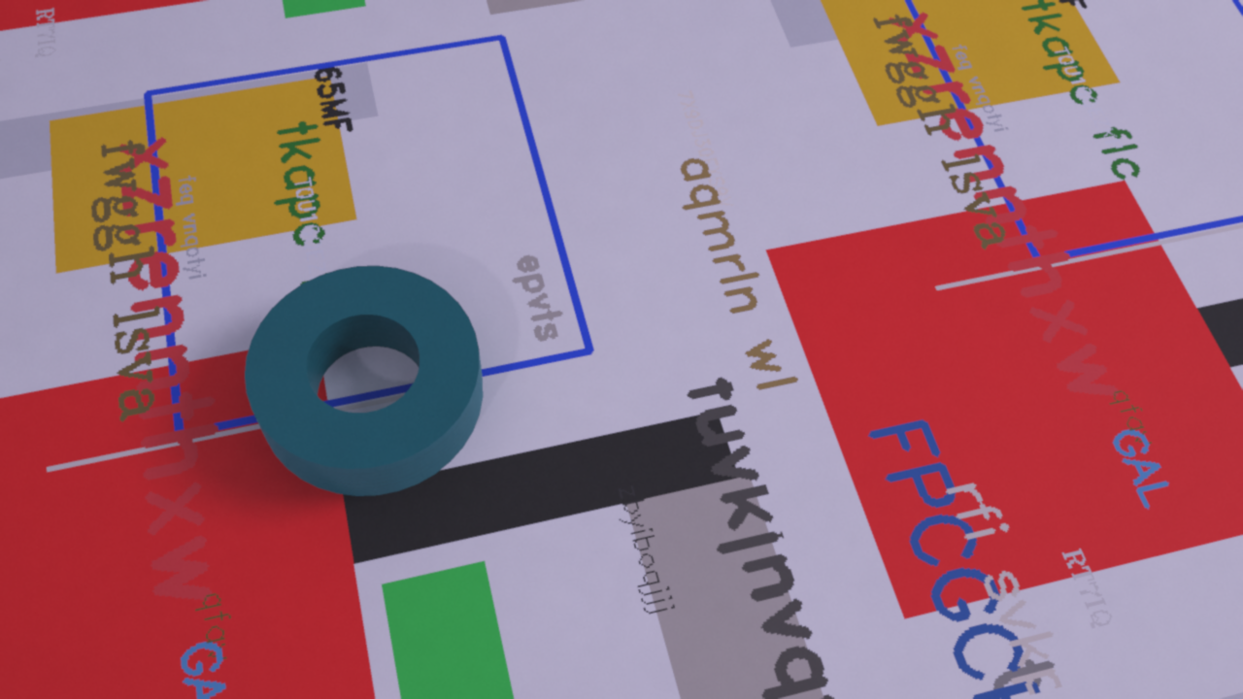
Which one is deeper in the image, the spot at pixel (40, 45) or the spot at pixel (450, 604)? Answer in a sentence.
The more distant is the spot at pixel (40, 45).

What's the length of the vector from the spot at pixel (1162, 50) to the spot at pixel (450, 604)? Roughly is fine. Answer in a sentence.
I get 13 inches.

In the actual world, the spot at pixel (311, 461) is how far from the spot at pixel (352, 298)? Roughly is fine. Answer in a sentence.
They're about 2 inches apart.

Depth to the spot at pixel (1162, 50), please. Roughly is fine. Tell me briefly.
About 18 inches from the camera.

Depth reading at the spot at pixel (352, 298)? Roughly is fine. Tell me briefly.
Approximately 14 inches.

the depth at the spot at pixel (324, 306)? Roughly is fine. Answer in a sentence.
It's roughly 14 inches from the lens.

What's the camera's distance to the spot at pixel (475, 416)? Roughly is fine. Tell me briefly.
14 inches or so.

